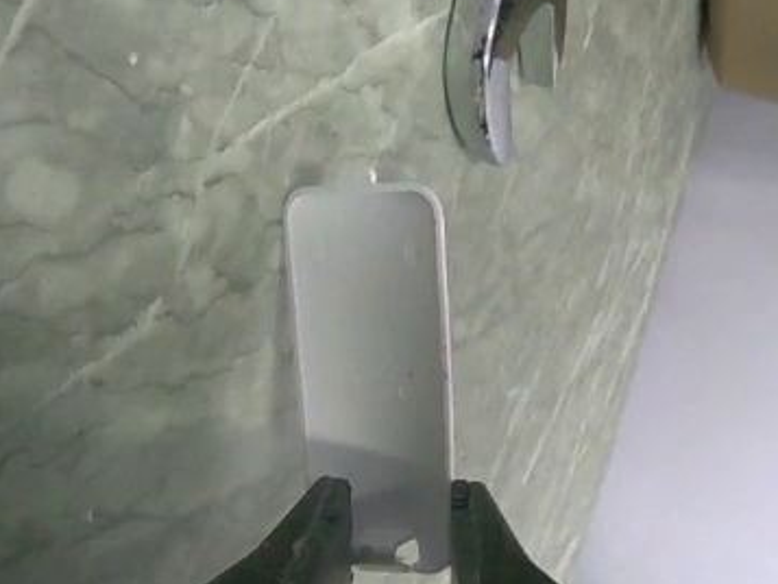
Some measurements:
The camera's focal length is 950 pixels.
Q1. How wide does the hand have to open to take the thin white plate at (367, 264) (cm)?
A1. 2.4 centimeters

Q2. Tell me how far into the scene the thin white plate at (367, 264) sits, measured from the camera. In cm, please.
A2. 14.0 centimeters

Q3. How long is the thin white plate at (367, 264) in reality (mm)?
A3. 62 millimeters

